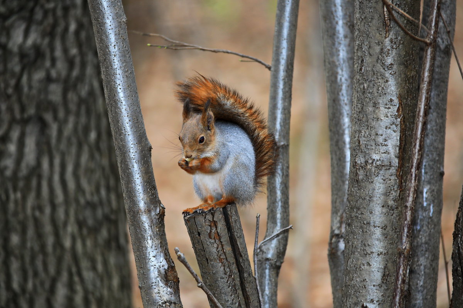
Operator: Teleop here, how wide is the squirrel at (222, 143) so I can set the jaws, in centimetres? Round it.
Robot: 13
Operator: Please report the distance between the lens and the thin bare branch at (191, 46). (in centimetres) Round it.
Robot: 91
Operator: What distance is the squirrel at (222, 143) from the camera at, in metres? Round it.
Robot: 0.93
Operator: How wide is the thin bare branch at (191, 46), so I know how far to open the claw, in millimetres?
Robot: 4
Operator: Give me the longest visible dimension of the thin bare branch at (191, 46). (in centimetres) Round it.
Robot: 19
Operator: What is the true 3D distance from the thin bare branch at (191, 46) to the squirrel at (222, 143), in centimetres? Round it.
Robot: 13
